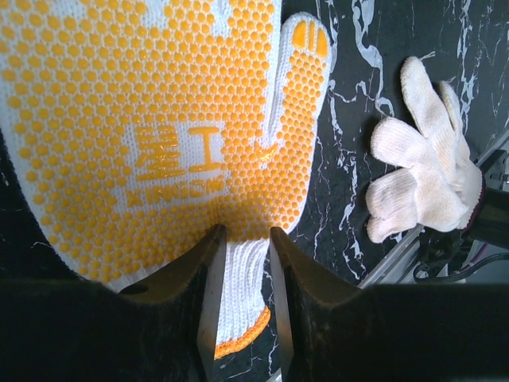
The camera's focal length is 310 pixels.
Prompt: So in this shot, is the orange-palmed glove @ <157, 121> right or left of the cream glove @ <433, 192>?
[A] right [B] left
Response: [B] left

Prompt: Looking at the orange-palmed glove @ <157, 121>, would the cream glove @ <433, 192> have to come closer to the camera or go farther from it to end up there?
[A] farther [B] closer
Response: [B] closer

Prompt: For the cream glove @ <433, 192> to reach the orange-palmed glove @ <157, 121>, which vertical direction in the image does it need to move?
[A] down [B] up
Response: [B] up

